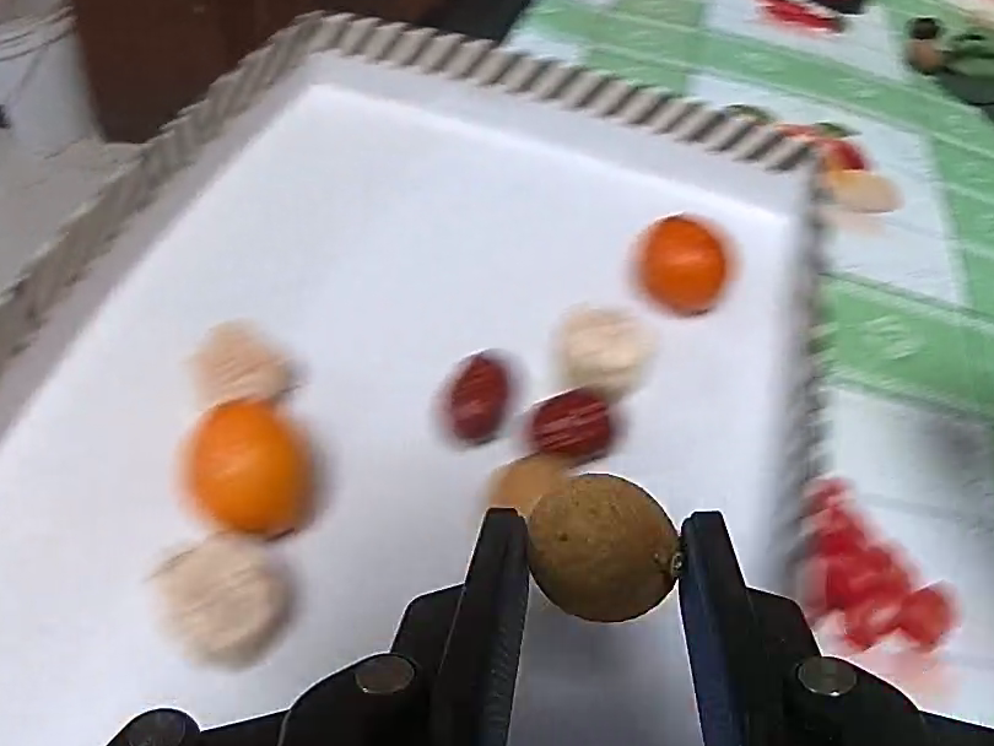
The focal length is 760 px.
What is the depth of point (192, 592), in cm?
14.6
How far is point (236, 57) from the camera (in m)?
1.31
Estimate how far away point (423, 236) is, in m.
0.26
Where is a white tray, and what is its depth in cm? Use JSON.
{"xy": [389, 169], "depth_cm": 27.8}
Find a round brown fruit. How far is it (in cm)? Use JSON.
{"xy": [604, 550], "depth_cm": 11.1}
